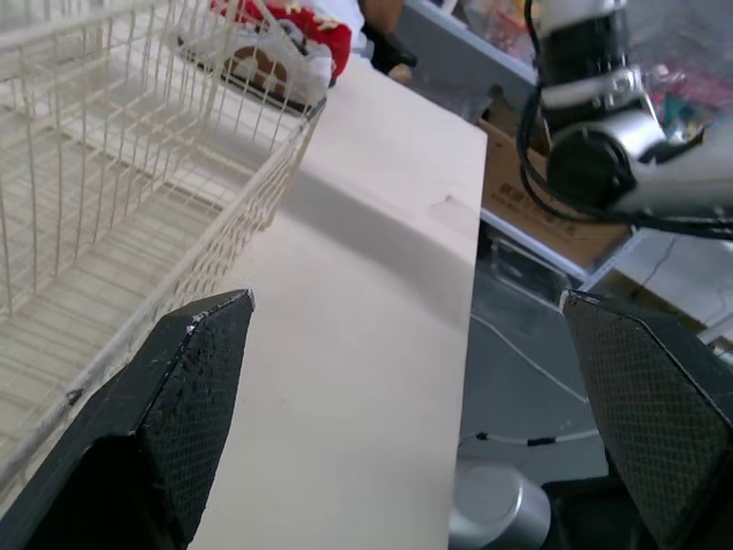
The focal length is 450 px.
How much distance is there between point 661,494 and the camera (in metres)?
0.068

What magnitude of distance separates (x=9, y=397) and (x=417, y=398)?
0.689ft

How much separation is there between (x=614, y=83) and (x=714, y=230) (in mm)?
116

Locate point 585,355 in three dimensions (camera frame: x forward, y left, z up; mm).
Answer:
(92, -44, -17)

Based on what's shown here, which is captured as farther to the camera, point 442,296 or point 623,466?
point 442,296

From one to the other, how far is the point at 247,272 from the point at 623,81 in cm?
28.2

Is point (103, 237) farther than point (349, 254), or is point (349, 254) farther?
point (349, 254)

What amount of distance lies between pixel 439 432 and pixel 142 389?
0.792 ft

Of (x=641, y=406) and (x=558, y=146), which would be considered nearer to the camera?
(x=641, y=406)

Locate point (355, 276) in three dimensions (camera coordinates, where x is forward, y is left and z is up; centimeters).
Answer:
(34.1, 1.1, -0.3)

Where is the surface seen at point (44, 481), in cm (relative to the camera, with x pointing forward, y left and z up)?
(5.2, 3.8, -2.5)

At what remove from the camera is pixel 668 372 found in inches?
2.64

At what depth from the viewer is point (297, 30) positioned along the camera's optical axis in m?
0.443

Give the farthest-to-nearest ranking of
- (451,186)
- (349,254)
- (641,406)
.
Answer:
(451,186)
(349,254)
(641,406)

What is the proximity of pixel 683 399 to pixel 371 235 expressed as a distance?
328mm

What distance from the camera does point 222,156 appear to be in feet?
1.186

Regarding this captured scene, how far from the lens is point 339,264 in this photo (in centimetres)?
34.3

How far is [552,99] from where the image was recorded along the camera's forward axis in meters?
0.322

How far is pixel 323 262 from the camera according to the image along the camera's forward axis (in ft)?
1.101

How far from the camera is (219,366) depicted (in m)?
0.081

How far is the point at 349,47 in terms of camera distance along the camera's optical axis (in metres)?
0.530

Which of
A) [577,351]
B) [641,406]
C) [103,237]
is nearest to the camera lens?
[641,406]

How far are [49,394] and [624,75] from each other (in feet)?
1.245
